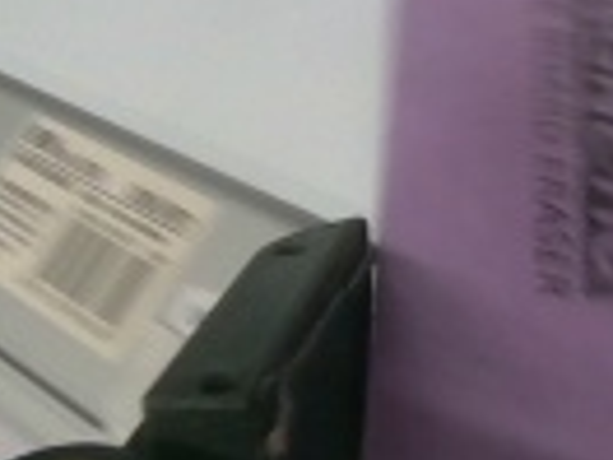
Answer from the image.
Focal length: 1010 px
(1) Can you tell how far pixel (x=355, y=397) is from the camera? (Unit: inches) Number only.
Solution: 3.5
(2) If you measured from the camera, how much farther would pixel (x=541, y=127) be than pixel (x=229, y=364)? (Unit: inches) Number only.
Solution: 0.8
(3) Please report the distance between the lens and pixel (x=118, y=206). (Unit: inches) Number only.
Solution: 7.4
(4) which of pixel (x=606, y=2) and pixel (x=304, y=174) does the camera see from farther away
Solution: pixel (x=304, y=174)
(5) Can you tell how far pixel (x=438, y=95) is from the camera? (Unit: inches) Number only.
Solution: 4.0
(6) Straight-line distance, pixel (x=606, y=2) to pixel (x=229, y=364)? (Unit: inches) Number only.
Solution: 2.3
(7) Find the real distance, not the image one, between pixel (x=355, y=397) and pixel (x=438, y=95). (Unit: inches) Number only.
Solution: 1.3
